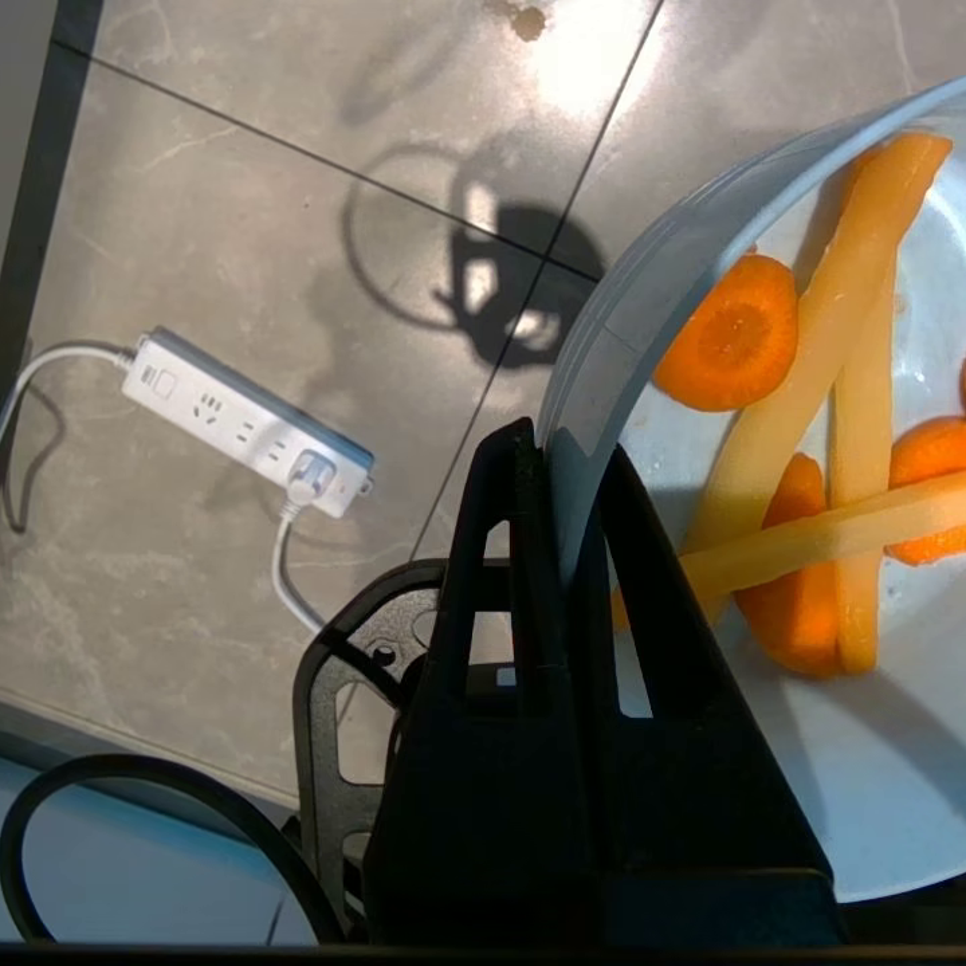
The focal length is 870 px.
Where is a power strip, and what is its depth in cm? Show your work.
Pixel: (183, 384)
Opposite edges: (134, 355), (367, 492)
Apparent size = √((367 − 134)² + (492 − 355)²) = 270 px
Real size ≈ 21.9 cm
Distance from the camera = focal length × real size ÷ apparent size = 870 × 21.9 ÷ 270 = 70.6 cm
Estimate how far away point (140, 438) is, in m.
0.764
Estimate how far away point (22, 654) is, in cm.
86.3
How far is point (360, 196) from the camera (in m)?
0.678
